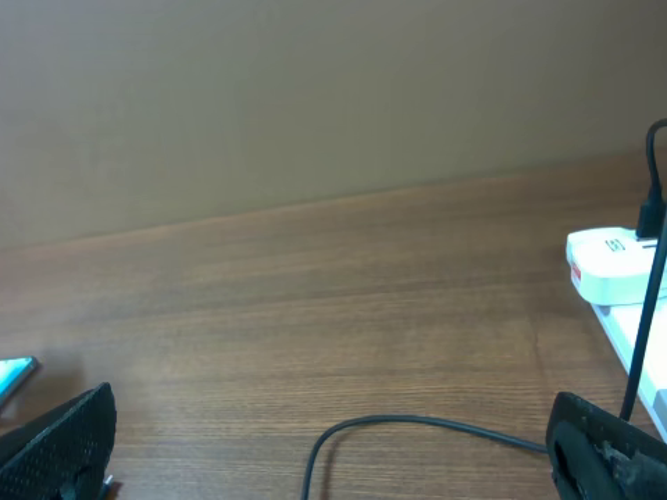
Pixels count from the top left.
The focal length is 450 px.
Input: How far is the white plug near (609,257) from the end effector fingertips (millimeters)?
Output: 274
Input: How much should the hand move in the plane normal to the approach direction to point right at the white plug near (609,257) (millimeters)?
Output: 182 to the right, 57 down
